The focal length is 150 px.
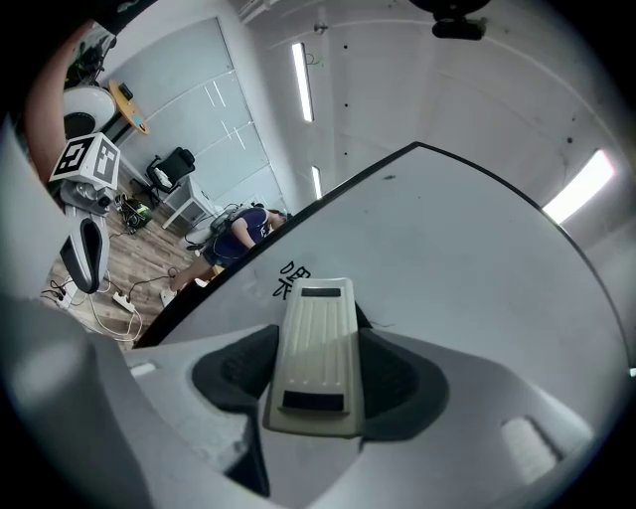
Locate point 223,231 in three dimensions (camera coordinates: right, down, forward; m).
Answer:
(-0.933, -0.217, 1.317)

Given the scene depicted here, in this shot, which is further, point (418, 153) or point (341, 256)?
point (418, 153)

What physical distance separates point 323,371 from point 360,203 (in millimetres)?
220

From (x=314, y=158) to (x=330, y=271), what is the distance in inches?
177.29

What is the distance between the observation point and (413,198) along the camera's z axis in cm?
21.0

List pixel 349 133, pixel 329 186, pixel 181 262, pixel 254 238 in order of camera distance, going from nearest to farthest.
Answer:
pixel 254 238 < pixel 181 262 < pixel 349 133 < pixel 329 186

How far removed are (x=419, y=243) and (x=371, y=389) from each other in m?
0.169

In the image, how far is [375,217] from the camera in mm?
203

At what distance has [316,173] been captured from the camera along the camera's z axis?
331.5 cm

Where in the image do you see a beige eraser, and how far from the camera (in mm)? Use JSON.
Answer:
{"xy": [315, 348], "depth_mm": 82}

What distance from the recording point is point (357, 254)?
0.178 meters

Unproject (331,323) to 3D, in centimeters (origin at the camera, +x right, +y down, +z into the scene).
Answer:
(0.8, 4.7, 9.4)

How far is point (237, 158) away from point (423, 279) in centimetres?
396.7

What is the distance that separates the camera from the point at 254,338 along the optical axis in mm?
71

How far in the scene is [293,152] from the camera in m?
3.611

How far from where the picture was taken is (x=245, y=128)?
8.173 feet

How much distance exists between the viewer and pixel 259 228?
1433 millimetres

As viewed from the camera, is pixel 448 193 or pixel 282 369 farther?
pixel 448 193
